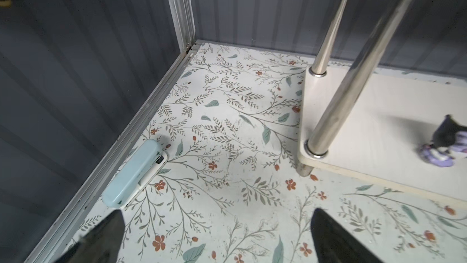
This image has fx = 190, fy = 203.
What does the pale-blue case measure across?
47 mm
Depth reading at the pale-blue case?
278 mm
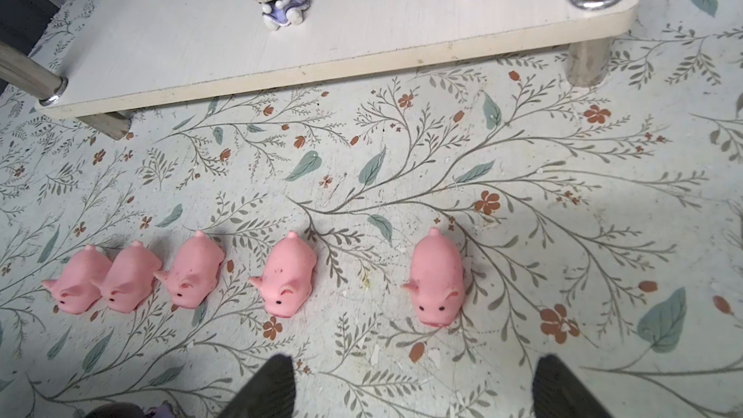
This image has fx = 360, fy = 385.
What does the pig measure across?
33 mm
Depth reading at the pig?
197 mm
